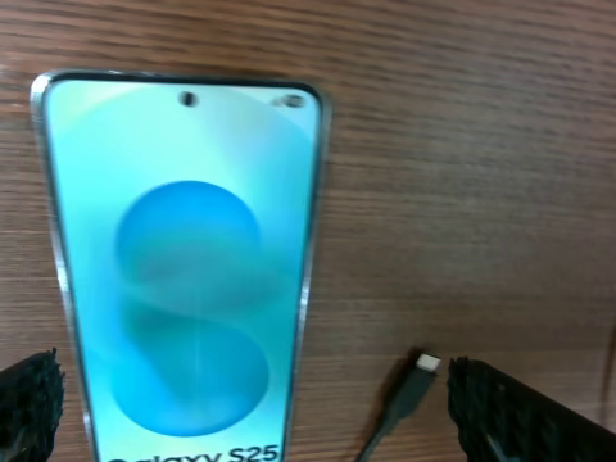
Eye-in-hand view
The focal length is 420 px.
Query: If I wanted my jaws lined up with the phone, how far would I slide sideways? Roughly is fine. Tell me briefly.
Result: 0.02m left, more or less.
Query: Give the depth of the phone relative to the camera. Roughly is fine. Answer in a sentence.
Result: The depth is 0.11m.
